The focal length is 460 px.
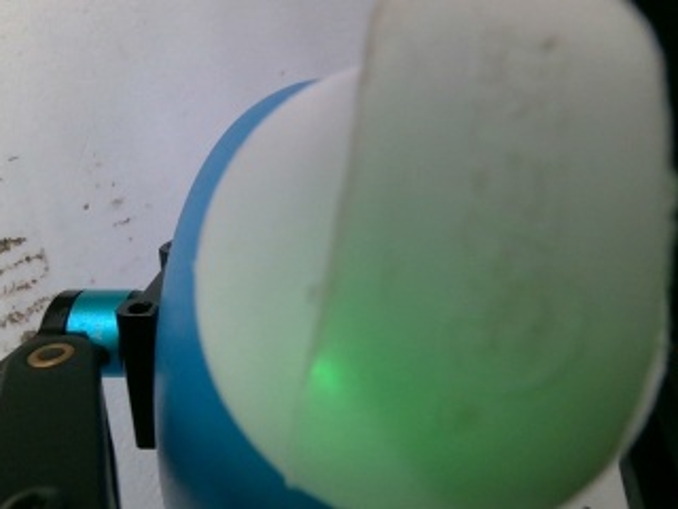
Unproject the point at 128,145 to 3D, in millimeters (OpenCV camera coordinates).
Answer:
(-106, -55, 223)

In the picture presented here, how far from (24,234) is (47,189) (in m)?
0.024

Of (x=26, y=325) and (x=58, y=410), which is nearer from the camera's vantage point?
(x=58, y=410)

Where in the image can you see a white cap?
(473, 264)

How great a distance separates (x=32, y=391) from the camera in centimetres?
6.3

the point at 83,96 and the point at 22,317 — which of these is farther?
the point at 83,96

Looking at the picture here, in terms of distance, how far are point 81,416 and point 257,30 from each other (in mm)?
235

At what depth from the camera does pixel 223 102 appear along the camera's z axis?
234 millimetres

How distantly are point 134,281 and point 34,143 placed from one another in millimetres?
88

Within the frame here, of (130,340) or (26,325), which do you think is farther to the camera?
(26,325)

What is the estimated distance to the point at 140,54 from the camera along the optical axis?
0.234 metres

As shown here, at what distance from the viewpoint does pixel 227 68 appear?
0.238 meters

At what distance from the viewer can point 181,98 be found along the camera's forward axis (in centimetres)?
23.2

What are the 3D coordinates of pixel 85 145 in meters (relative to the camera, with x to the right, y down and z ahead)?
(-0.127, -0.055, 0.221)

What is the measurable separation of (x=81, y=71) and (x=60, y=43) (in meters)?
0.020

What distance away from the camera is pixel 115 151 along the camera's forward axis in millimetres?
222

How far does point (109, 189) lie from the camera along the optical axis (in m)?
0.218

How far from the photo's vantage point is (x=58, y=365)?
0.070 meters
